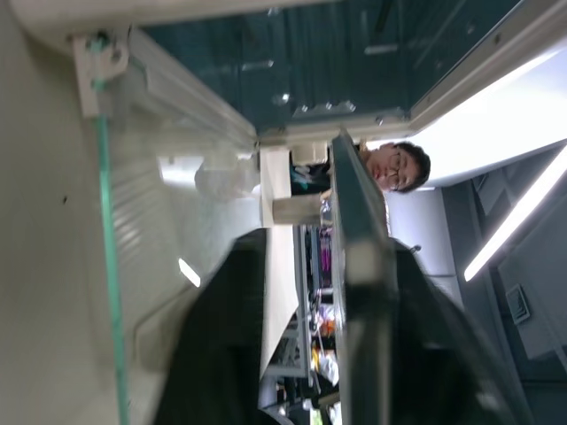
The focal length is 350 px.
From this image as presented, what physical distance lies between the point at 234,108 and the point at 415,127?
0.18m

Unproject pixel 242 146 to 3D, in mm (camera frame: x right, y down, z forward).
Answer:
(-42, -70, 362)

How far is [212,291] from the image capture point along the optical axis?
7.3 cm

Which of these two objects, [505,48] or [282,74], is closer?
[505,48]

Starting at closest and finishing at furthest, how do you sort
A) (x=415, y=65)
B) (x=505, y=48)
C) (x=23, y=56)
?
(x=23, y=56) < (x=505, y=48) < (x=415, y=65)

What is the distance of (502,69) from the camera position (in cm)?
18.1

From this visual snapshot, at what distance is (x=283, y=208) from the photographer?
0.63 meters

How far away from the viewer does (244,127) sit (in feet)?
1.18

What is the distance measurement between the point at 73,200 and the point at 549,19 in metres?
0.21

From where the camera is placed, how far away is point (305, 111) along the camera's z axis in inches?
14.73

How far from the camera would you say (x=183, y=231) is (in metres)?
0.22

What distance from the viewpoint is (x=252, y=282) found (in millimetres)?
73

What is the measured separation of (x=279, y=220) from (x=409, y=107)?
337 mm

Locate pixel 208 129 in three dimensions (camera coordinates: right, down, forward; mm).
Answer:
(-59, -67, 277)

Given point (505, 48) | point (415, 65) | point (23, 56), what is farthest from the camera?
point (415, 65)

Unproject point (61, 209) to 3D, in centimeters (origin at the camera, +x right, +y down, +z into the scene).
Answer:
(-8.6, -0.2, 13.5)

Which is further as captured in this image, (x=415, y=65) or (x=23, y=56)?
(x=415, y=65)

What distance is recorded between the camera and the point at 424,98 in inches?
12.70

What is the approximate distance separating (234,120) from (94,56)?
209 mm

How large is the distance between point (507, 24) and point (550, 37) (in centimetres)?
2.6

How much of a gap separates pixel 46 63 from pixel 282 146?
0.29 metres

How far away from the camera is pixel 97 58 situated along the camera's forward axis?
0.427 feet
